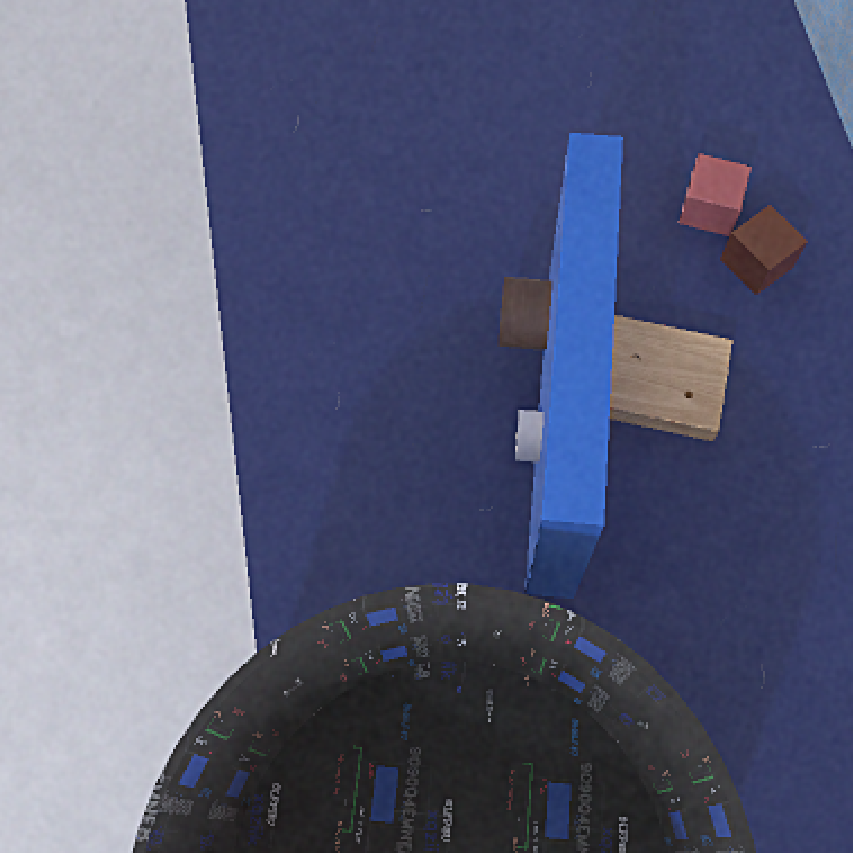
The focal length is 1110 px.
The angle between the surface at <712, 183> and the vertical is 90 degrees.
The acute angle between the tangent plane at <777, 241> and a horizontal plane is 0 degrees.
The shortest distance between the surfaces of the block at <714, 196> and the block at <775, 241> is 0.008 m.
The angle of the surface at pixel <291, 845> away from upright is 90 degrees.
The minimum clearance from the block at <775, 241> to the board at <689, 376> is 0.044 m.
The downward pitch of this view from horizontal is 69 degrees.
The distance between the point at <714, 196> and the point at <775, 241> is 0.047 m.
